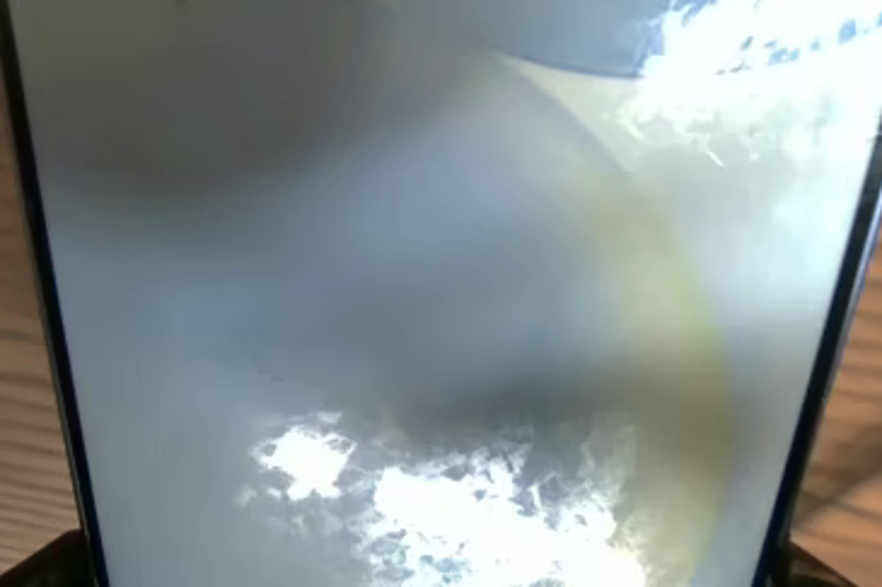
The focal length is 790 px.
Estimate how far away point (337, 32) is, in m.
0.064
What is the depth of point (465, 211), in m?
0.070
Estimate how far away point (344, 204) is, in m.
0.070
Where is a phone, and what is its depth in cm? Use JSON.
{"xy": [457, 114], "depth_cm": 6.7}
